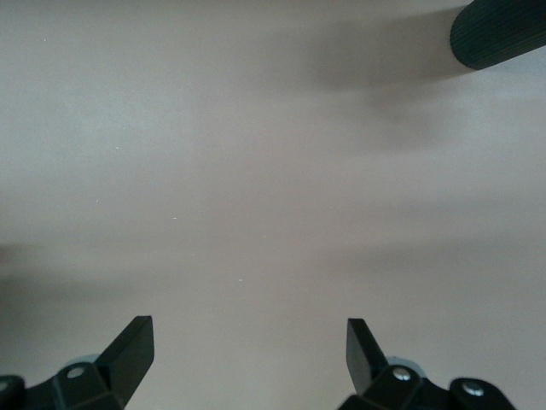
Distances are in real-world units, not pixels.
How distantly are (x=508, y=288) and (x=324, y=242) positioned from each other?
1.084 feet

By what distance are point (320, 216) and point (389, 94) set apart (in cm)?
21.9

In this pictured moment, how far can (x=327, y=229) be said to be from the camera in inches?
21.61

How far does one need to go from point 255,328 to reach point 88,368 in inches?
19.83

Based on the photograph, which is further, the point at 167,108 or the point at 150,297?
the point at 150,297

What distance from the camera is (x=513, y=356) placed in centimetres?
58.8

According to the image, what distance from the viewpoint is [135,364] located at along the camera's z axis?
0.429ft

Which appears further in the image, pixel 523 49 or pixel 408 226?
pixel 408 226

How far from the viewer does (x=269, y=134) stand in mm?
522

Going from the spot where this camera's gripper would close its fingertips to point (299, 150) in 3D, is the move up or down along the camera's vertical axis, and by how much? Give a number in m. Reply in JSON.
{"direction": "up", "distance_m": 0.148}

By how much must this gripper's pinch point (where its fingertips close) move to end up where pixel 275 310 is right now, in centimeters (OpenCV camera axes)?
(1.2, 12.2, 41.3)

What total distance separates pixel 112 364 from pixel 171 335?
0.523 metres

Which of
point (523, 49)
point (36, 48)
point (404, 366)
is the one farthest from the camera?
point (36, 48)

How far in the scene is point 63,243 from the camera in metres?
0.558

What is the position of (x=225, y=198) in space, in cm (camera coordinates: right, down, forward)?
(-8.1, -1.3, 54.1)

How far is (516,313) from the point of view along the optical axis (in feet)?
1.880

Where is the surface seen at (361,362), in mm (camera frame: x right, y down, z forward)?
(32, 59, 123)

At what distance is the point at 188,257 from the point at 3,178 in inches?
12.96

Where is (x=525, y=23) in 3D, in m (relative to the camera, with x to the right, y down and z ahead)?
(0.267, -0.195, 0.351)

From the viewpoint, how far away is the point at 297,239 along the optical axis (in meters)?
0.552

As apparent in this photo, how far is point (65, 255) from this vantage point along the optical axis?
562 millimetres

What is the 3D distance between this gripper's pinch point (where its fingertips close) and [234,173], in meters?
0.390

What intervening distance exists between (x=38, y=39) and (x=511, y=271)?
2.787 feet

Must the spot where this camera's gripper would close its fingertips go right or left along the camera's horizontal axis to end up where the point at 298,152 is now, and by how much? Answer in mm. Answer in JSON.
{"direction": "right", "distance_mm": 47}

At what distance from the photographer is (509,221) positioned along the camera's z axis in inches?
21.41

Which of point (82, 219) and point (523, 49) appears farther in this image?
point (82, 219)

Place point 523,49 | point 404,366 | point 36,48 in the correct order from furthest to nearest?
1. point 36,48
2. point 523,49
3. point 404,366
